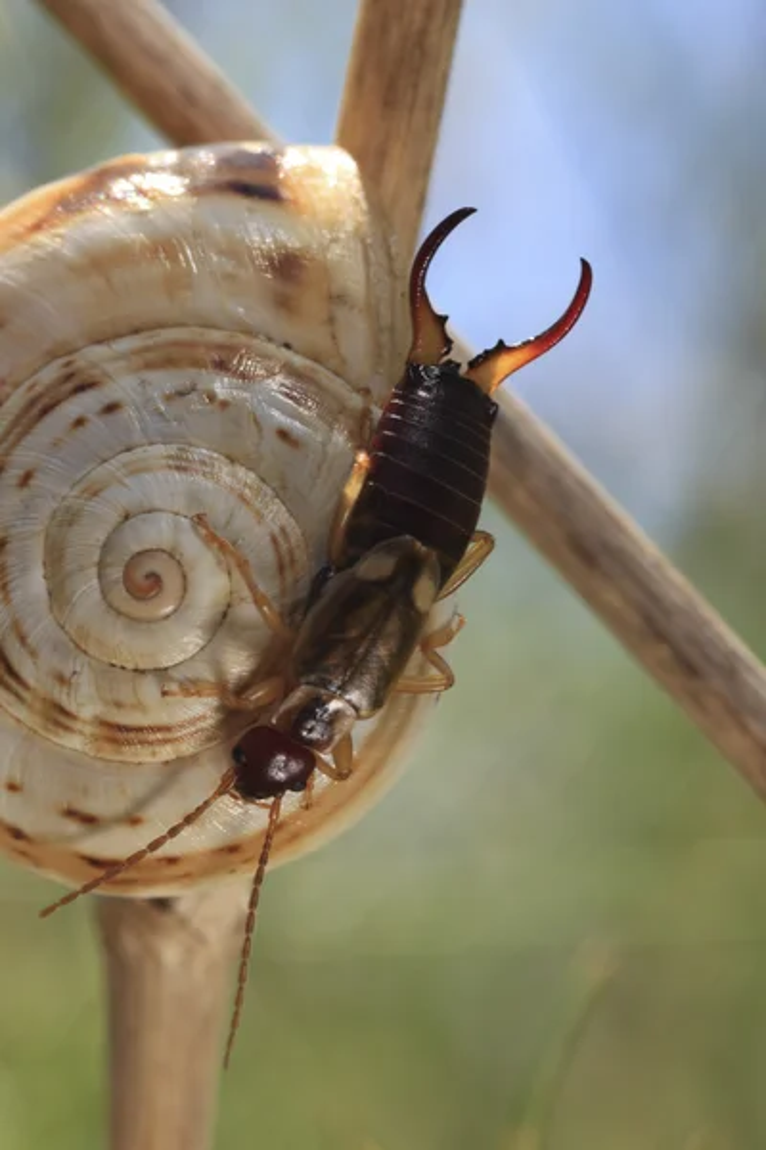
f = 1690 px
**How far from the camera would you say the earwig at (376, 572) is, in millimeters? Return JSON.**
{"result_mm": 42}

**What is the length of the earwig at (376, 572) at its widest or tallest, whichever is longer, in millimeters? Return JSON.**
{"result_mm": 22}

